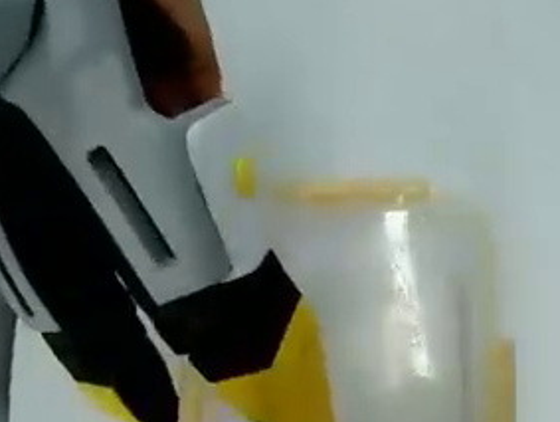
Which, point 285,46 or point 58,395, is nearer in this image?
point 58,395

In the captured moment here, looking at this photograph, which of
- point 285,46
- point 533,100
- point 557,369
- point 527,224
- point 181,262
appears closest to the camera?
point 181,262

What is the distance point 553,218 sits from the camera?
0.196m

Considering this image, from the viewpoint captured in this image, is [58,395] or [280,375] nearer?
[280,375]

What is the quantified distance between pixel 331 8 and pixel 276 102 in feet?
0.364

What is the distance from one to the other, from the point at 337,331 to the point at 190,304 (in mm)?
142

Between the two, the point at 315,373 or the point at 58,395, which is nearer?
the point at 315,373

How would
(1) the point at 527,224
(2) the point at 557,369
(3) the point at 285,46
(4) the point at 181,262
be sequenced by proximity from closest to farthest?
(4) the point at 181,262 < (2) the point at 557,369 < (1) the point at 527,224 < (3) the point at 285,46

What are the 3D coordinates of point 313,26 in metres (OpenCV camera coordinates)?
(0.020, -0.152, 0.322)

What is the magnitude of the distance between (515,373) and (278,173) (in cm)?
17.9

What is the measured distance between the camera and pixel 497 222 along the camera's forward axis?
0.673 ft

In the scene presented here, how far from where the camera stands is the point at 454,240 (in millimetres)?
208

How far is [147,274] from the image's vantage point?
76mm

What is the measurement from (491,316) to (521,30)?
0.747 feet

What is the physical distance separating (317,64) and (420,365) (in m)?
0.220

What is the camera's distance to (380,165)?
24.2 centimetres

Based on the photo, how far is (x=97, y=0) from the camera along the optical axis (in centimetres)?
5.3

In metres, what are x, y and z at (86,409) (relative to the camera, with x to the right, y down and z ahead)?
(-0.136, 0.119, 0.233)

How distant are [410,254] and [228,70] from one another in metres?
0.210

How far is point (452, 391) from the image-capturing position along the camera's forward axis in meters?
0.175

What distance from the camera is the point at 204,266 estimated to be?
0.074m

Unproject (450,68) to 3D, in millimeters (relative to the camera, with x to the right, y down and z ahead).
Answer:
(112, -103, 264)

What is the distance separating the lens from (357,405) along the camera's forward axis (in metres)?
0.186
